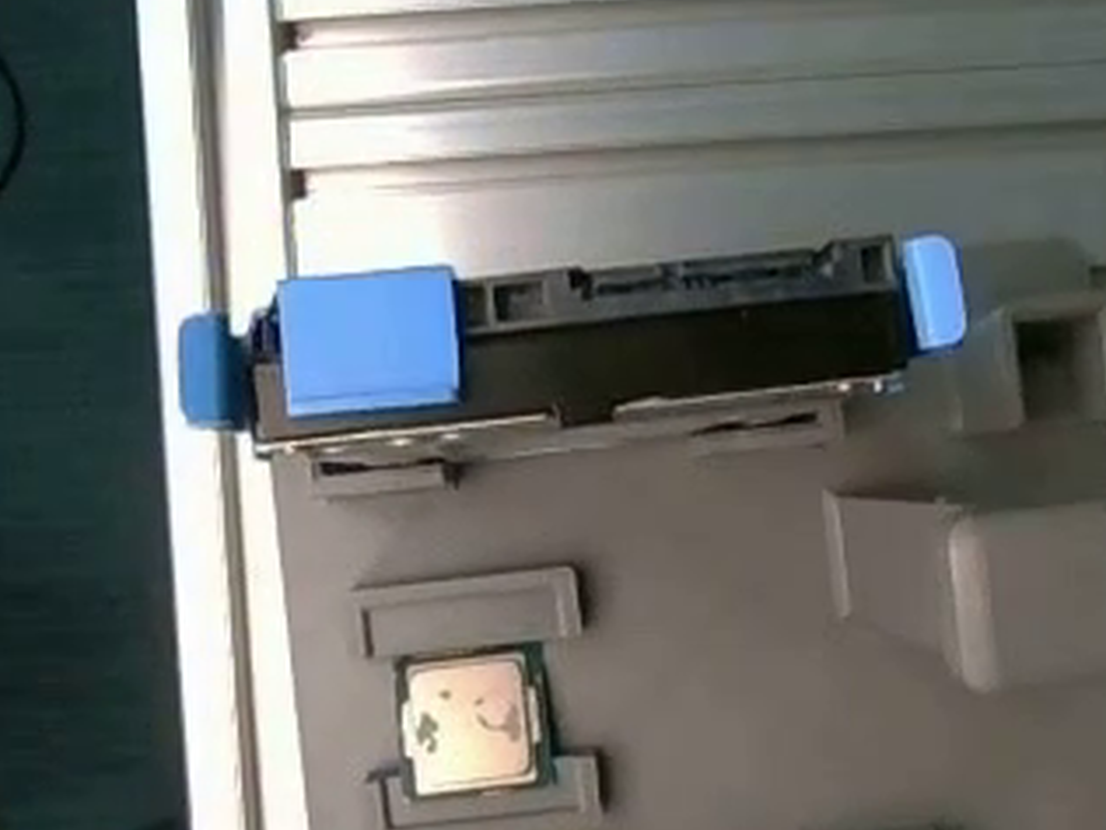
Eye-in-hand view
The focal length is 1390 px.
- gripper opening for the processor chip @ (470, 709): 3.4 cm
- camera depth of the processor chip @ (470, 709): 34.6 cm
